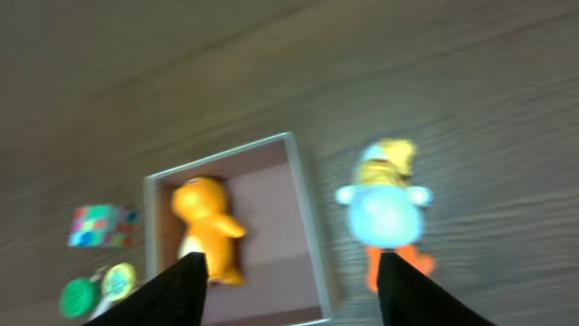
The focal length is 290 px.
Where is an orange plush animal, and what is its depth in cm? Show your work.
Position in the image: (200, 198)
Endpoints: (209, 177), (209, 279)
Span in the image = 279 - 177 = 102 px
Real span ≈ 12.7 cm
Depth = focal length × real span / span in the image = 290 × 12.7 / 102 = 36.1 cm
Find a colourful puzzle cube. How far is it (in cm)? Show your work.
Position in the image: (103, 223)
Endpoints: (102, 205), (102, 246)
Span in the image = 246 - 205 = 41 px
Real span ≈ 5.9 cm
Depth = focal length × real span / span in the image = 290 × 5.9 / 41 = 41.7 cm
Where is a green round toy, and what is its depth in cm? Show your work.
Position in the image: (79, 295)
Endpoints: (60, 306), (98, 287)
Span in the image = √((98 - 60)² + (306 - 287)²) = 42 px
Real span ≈ 6.1 cm
Depth = focal length × real span / span in the image = 290 × 6.1 / 42 = 42.1 cm
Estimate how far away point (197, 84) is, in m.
0.510
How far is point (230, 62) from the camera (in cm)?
50.0
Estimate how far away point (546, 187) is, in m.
0.312
